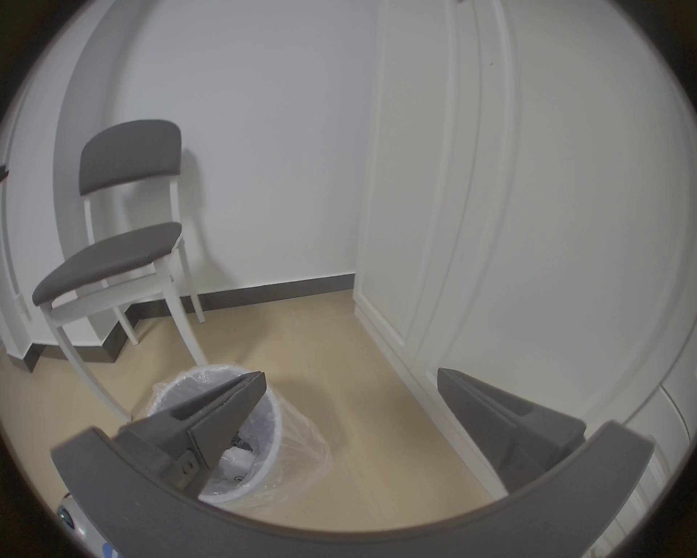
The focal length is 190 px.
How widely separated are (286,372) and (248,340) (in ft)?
0.711

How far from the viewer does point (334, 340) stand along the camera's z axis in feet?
2.296

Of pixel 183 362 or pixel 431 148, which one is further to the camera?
pixel 183 362

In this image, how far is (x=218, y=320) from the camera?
714 millimetres

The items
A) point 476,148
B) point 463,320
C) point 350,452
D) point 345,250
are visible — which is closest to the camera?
point 476,148

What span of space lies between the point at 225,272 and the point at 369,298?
0.627 m

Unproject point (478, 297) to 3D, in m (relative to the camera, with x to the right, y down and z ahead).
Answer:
(0.222, 0.029, 0.283)

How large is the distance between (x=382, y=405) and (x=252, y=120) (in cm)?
104.6

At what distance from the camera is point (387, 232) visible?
512 millimetres

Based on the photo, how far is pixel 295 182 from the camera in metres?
0.692

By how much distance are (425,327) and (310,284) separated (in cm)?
64.4

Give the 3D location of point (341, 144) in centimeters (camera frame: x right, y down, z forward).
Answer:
(-3.2, -56.8, 68.3)

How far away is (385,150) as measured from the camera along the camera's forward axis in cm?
45.4

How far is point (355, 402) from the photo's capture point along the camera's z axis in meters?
0.482

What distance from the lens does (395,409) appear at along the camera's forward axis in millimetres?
462

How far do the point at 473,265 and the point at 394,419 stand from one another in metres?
0.441

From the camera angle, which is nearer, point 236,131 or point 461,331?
point 461,331

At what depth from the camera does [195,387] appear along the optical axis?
0.249 meters

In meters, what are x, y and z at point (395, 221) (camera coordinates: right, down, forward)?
(0.122, -0.155, 0.474)

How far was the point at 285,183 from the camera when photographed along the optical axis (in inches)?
26.70

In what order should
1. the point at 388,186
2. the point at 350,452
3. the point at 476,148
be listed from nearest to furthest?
the point at 476,148
the point at 350,452
the point at 388,186

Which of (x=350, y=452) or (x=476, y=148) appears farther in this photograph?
(x=350, y=452)

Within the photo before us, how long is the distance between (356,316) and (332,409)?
43.7 centimetres
